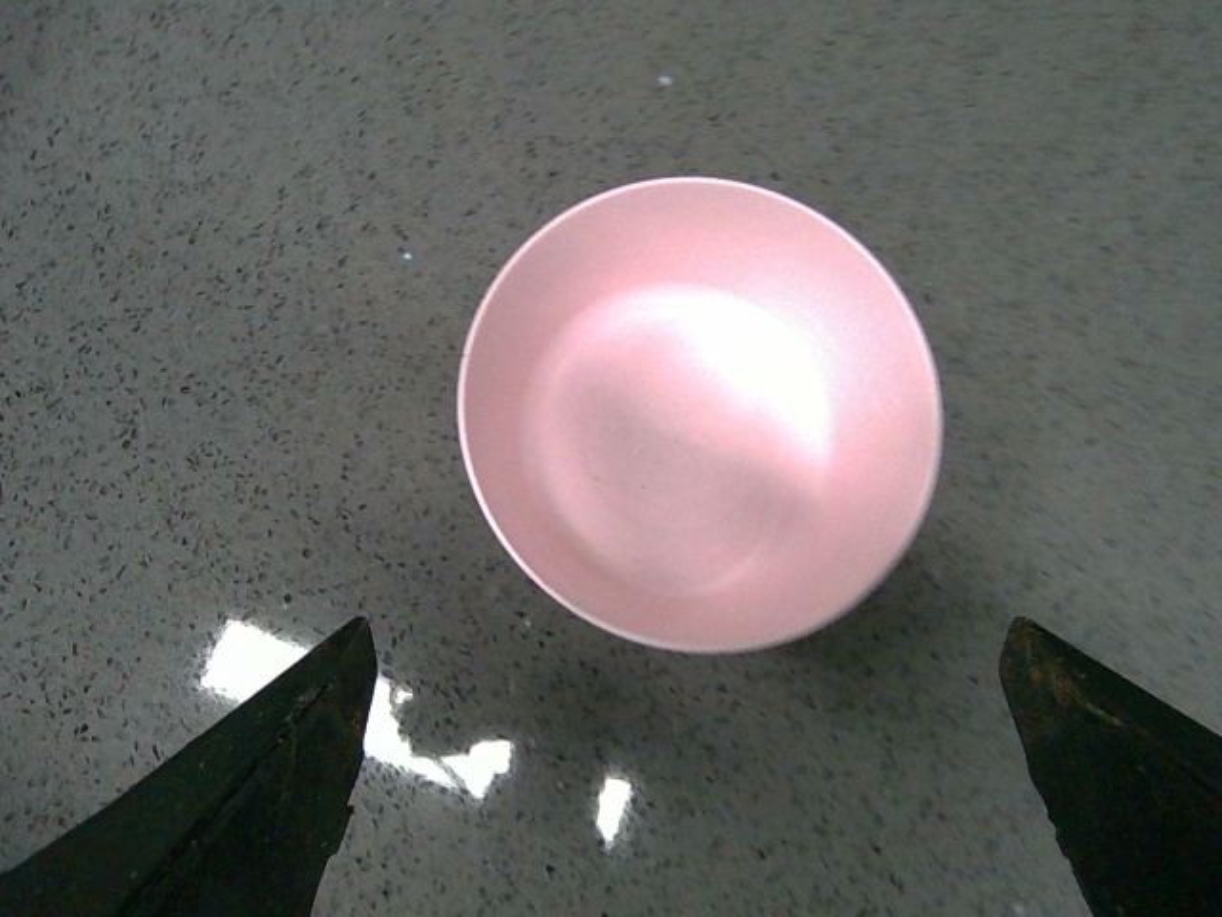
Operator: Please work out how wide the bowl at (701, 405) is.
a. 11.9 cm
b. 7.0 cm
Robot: a. 11.9 cm
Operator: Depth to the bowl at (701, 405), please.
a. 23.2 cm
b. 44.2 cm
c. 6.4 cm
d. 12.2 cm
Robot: a. 23.2 cm
